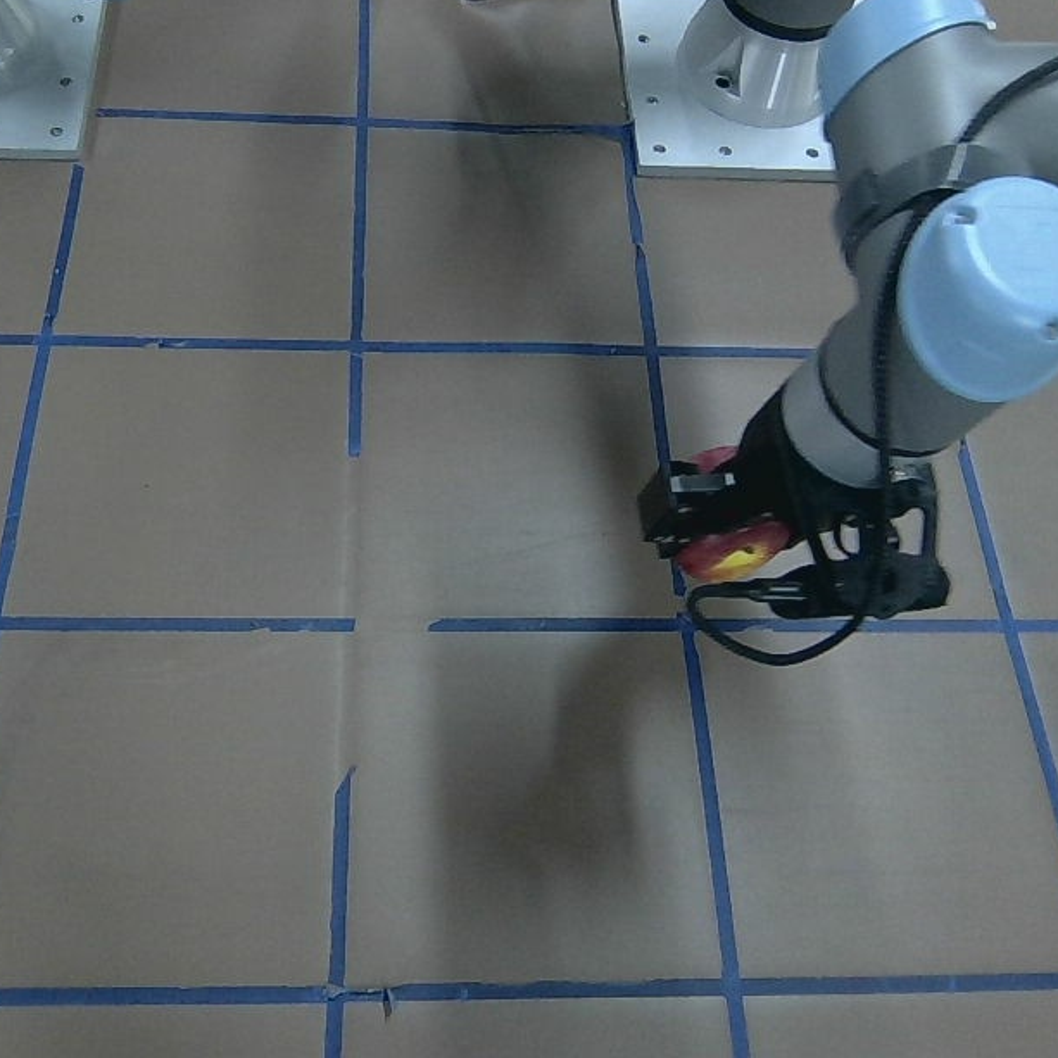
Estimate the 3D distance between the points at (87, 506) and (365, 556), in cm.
21.2
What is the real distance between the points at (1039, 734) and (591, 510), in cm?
45.0
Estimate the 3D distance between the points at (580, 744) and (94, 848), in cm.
32.5
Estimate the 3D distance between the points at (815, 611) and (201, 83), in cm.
70.8
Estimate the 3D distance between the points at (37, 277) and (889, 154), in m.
0.700
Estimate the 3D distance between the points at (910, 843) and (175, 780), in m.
0.489
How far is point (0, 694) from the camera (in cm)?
81.3
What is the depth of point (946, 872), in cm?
78.6
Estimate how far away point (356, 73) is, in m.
1.113
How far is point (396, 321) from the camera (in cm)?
98.4
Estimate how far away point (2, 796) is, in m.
0.783
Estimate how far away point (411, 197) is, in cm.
104.8
